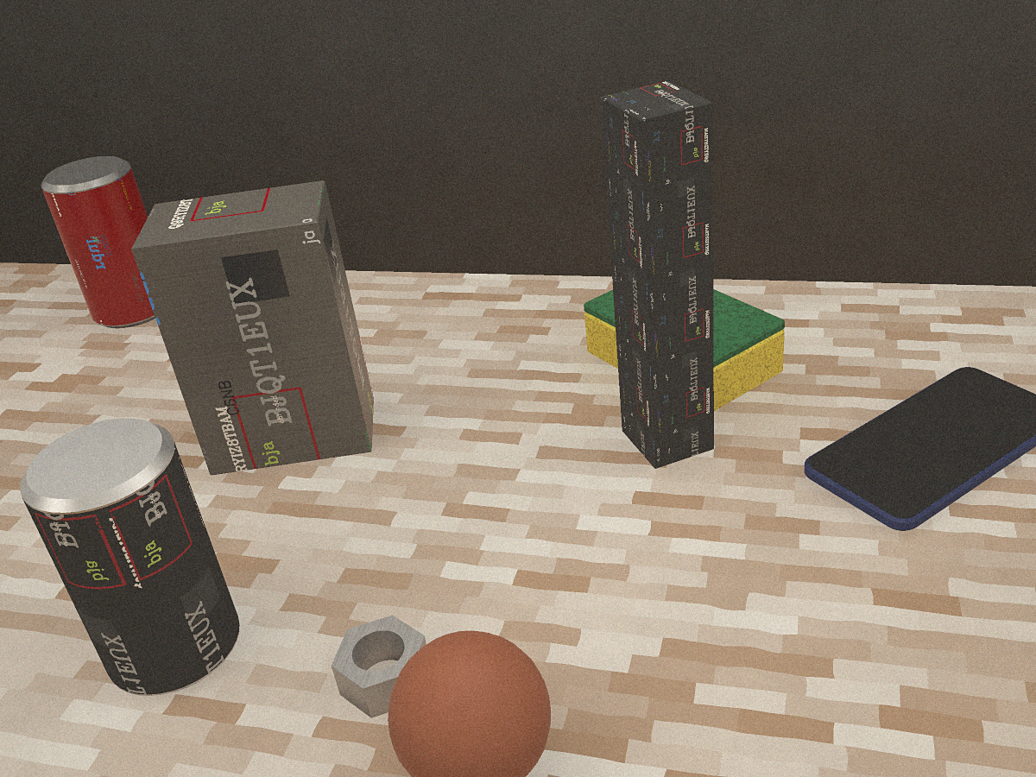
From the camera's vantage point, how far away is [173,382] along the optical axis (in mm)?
733

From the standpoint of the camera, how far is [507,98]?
92.5 cm

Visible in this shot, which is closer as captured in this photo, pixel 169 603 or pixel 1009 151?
pixel 169 603

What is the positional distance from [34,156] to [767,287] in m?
0.80

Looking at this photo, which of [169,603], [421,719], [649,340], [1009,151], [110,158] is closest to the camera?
[421,719]

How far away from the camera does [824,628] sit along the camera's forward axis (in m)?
0.48

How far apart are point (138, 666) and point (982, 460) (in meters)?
0.45

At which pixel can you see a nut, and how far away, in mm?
(369, 653), 484 mm

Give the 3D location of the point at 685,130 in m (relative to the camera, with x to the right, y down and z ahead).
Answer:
(0.080, -0.124, 0.488)

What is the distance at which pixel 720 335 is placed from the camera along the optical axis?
0.63 meters

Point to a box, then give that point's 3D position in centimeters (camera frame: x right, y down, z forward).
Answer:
(662, 266), at (7.4, -6.3, 52.2)

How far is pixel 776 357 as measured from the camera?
2.123ft

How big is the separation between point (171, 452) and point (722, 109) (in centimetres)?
60.7

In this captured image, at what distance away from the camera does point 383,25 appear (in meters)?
0.92

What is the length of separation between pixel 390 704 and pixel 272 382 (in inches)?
9.87

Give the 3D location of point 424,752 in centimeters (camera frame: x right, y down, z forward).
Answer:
(-3.6, 13.9, 38.9)

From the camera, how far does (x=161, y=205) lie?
594mm

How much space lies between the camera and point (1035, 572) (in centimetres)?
49.3

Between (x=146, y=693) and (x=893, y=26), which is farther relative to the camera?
(x=893, y=26)
